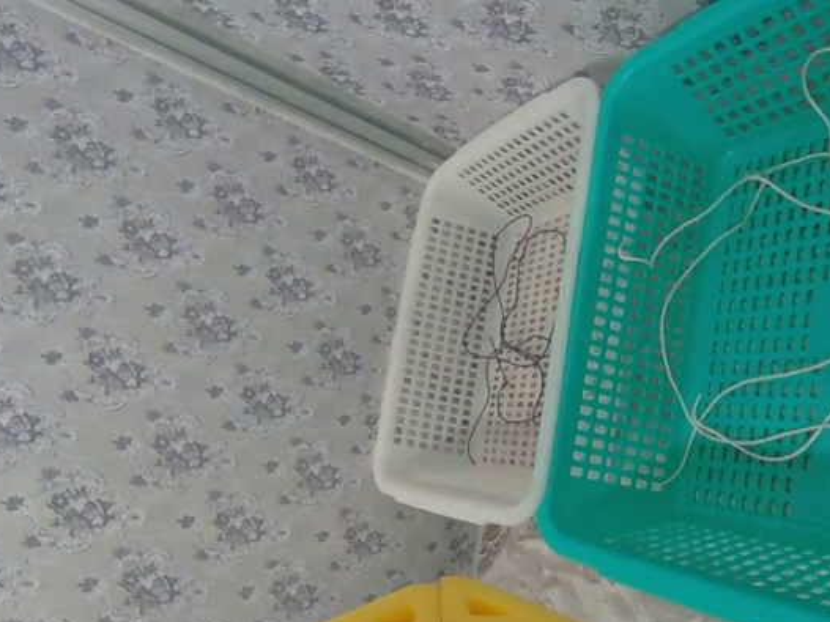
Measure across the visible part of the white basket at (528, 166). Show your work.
Actual span: about 35.3 cm
Opposite edges: (453, 515), (512, 114)
Apparent span = sqrt((512 - 453)^2 + (515 - 114)^2) = 405 px
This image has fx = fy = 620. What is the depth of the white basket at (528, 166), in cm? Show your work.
Depth = focal length * actual span / apparent span = 620 * 35.3 / 405 = 54.0 cm
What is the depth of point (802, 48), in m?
0.371
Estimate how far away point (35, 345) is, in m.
0.481
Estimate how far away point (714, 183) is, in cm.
46.8
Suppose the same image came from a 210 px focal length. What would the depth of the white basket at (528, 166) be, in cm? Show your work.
Depth = focal length * actual span / apparent span = 210 * 35.3 / 405 = 18.3 cm
